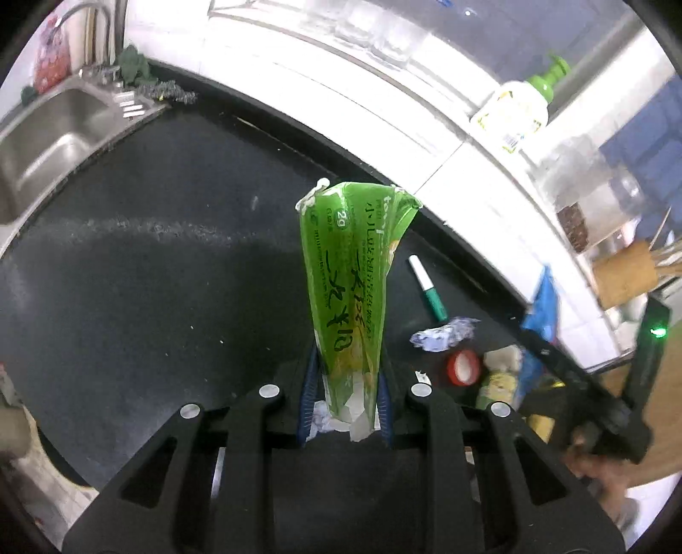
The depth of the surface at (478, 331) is fifteen inches.
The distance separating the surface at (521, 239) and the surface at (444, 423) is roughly sixteen inches.
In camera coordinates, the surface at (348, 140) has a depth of fourteen inches.
